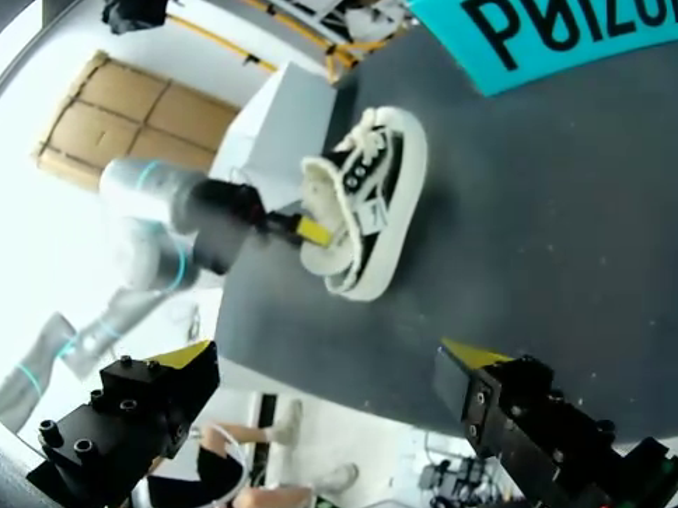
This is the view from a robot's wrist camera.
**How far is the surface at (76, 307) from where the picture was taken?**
106 cm.

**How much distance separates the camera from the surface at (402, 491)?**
79 cm.

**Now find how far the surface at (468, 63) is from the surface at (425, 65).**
18 cm.

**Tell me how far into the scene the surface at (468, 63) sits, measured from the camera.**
26 cm.

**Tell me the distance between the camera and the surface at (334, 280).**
35 cm.

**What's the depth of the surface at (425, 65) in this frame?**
41 cm.

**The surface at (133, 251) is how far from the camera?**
36 cm.

